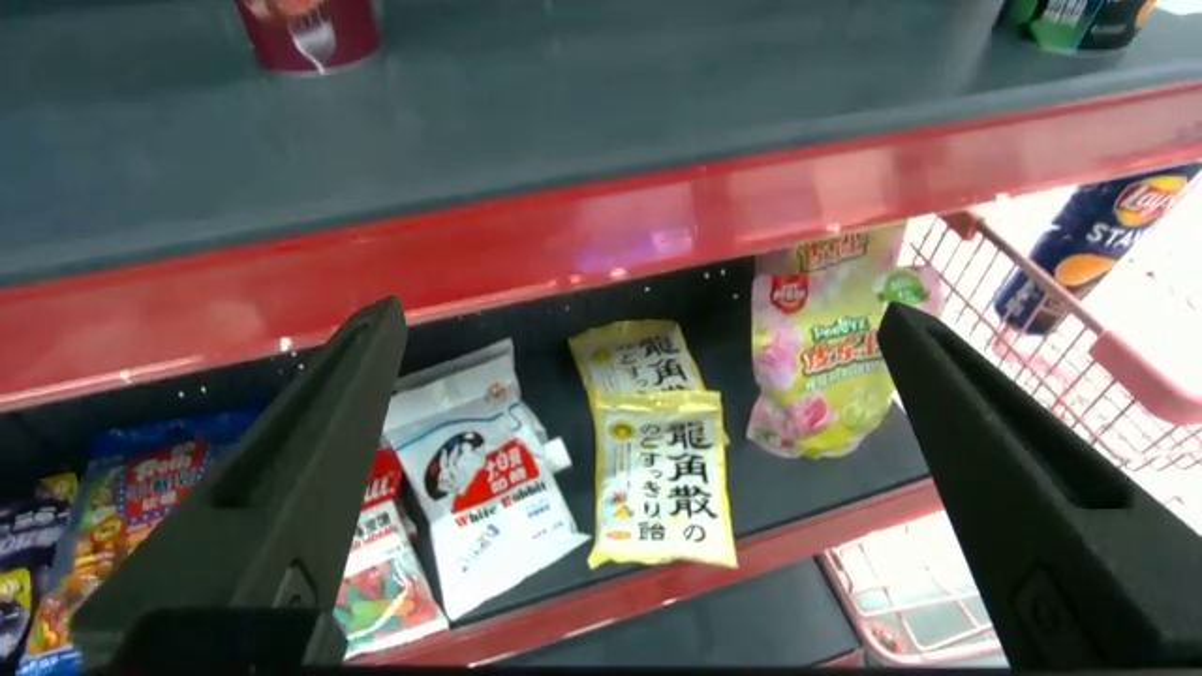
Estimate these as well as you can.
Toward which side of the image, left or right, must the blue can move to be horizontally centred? left
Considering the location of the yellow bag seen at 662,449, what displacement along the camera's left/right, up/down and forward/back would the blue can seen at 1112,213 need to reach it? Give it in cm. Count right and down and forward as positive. [-38.7, 22.0, 8.0]
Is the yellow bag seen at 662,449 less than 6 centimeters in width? No
